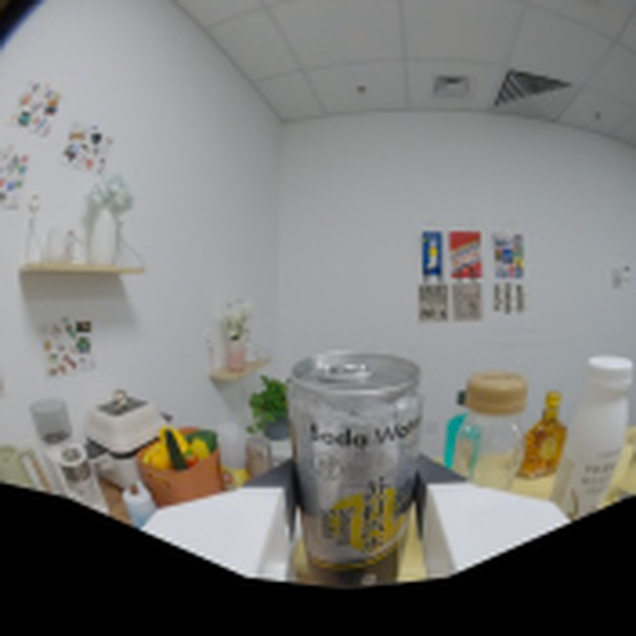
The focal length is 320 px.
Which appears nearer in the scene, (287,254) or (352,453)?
(352,453)

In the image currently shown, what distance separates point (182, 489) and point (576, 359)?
2.304 metres

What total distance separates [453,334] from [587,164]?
1.722 m

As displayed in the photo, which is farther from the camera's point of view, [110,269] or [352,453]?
[110,269]

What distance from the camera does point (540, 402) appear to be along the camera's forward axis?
5.599 feet

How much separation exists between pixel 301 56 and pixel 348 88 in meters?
0.444

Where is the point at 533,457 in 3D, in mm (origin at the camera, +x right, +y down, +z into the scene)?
(213, 146, 242)

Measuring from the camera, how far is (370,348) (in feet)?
6.563

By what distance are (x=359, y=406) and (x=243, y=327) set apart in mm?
1366

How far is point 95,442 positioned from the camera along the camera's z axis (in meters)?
0.623

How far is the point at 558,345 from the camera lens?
164.6 centimetres

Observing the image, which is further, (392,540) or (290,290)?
(290,290)

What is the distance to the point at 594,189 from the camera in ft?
4.798

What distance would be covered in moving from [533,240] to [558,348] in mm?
750

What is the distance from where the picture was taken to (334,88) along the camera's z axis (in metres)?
1.605

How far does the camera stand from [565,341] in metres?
1.629

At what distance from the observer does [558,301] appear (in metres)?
1.629

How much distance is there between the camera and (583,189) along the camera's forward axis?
4.902 ft

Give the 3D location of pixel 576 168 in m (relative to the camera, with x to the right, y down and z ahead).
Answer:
(1.842, -1.083, 1.492)

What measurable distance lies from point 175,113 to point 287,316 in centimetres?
146.6

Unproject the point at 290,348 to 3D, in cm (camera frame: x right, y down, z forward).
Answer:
(-18.8, 21.1, 215.0)

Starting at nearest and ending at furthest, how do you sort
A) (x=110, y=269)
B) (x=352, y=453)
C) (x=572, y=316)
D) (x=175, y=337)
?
(x=352, y=453) < (x=110, y=269) < (x=175, y=337) < (x=572, y=316)

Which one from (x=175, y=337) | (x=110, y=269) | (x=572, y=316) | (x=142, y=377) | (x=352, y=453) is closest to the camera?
(x=352, y=453)
